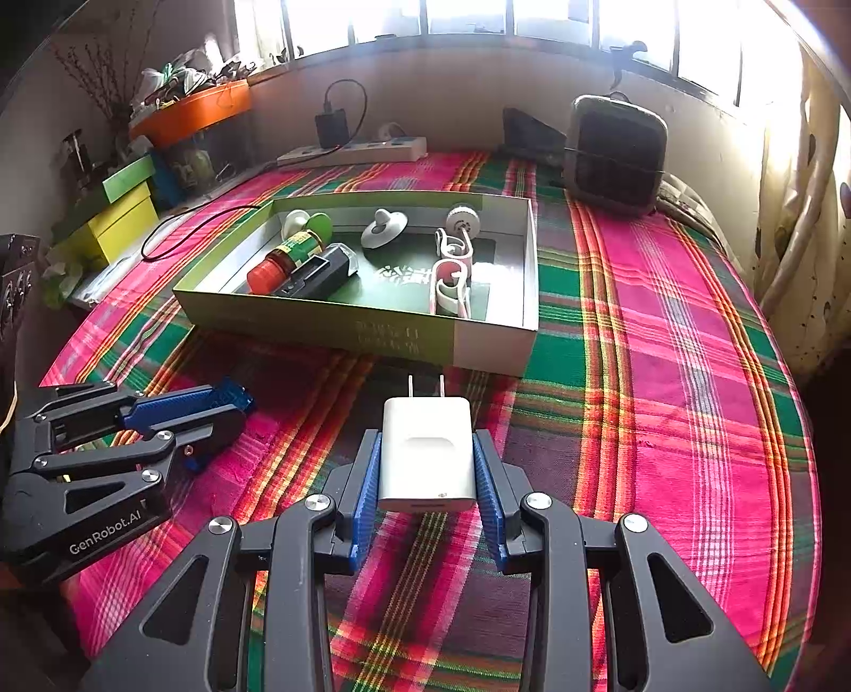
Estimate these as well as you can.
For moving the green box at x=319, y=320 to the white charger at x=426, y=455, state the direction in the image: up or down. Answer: Down.
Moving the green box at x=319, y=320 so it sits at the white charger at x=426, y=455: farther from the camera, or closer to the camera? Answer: Closer.
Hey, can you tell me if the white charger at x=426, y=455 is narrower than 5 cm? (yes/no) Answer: Yes.
